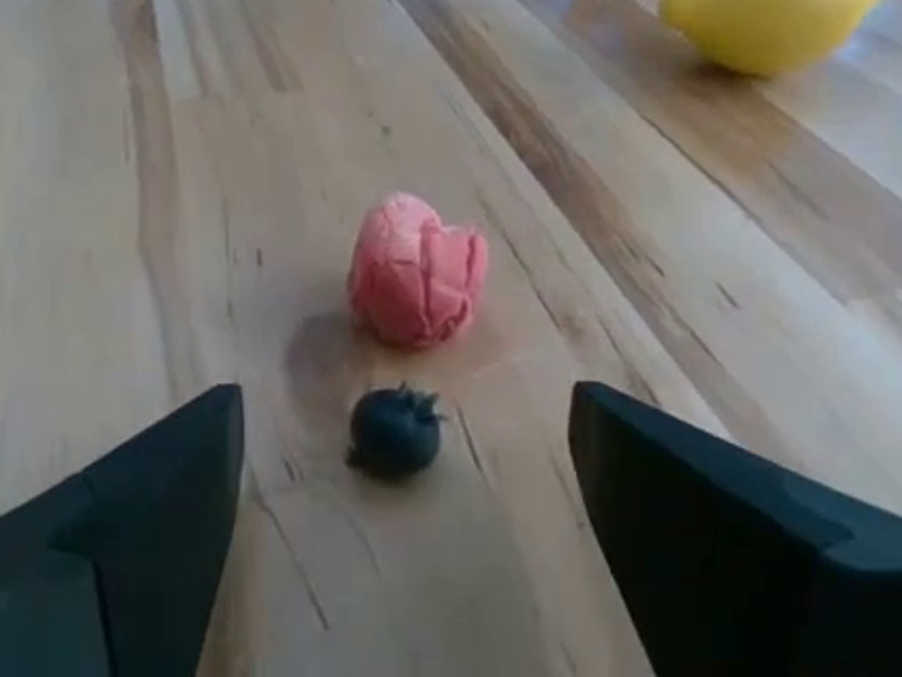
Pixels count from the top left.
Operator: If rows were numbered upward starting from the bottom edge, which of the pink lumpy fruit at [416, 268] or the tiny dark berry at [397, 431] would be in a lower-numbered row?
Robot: the tiny dark berry
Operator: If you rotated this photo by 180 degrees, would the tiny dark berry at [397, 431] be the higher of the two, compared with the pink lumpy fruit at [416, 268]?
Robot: yes
